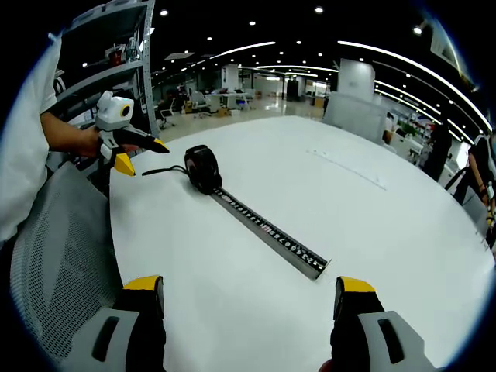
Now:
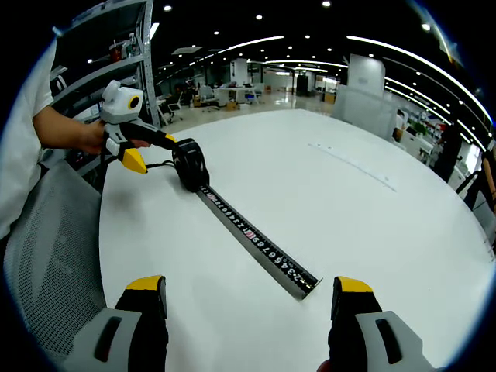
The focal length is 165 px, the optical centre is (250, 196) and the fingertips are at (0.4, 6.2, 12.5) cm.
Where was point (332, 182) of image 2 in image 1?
[329, 184]
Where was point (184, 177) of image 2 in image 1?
[197, 181]
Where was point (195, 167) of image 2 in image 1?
[211, 172]
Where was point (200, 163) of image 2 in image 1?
[214, 168]
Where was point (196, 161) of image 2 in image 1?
[212, 166]
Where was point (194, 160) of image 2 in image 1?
[210, 165]
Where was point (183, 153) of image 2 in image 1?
[199, 158]
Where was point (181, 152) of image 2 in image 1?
[197, 158]
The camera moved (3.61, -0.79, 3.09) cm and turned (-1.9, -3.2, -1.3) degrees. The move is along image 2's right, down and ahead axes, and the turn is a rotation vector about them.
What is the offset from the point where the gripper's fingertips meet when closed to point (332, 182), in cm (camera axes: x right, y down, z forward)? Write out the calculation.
Same point in image 1: (329, 184)
Lens distortion: small
With the camera's turn undone = (329, 184) rotated by (1.9, 3.2, 1.3) degrees = (341, 180)
Shift in x = 341 − 332 = 9 px, too small to triangulate
Depth ≈ 28.8 cm
Right of the camera ≈ 15.7 cm
Down from the camera ≈ -2.6 cm
From the fingertips = (right, down, depth) − fingertips = (15.7, -2.6, 28.8) − (0.4, 6.2, 12.5) = (15.3, -8.8, 16.3) cm
Between the fingers? no
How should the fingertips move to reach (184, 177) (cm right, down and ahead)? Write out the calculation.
Same point in image 1: (197, 181)
Lens distortion: too large to triangulate
Depth ≈ 29.5 cm
Right of the camera ≈ -12.7 cm
Down from the camera ≈ -3.5 cm
From the fingertips = (right, down, depth) − fingertips = (-12.7, -3.5, 29.5) − (0.4, 6.2, 12.5) = (-13.1, -9.7, 17.0) cm
Between the fingers? no
